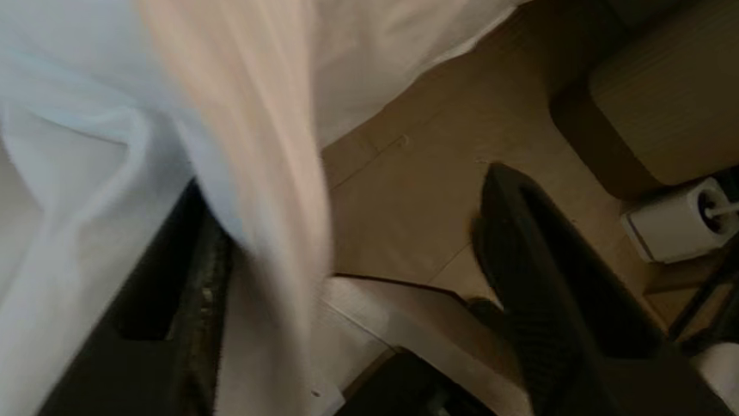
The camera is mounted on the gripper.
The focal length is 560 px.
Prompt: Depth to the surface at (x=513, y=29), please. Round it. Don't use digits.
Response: One hundred five centimetres

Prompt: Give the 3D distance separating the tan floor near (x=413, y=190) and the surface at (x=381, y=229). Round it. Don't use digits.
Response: Nine centimetres

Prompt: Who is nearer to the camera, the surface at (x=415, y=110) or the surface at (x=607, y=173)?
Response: The surface at (x=415, y=110)

